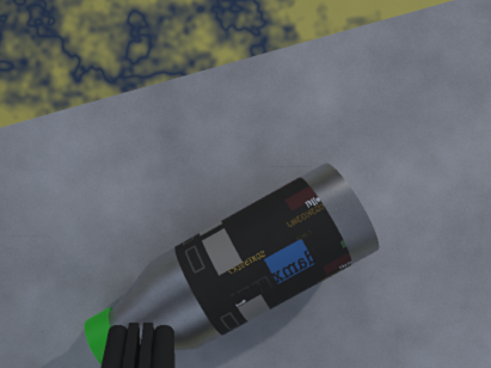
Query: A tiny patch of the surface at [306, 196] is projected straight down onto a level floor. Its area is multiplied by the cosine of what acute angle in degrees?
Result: 42°
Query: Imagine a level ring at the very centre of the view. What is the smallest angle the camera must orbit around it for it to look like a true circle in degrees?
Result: 3°
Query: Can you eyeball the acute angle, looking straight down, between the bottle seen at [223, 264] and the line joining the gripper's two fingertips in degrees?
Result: 30°
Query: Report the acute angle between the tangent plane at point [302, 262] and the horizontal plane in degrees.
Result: 20°
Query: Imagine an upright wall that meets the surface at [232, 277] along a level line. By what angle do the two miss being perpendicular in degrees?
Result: 3°
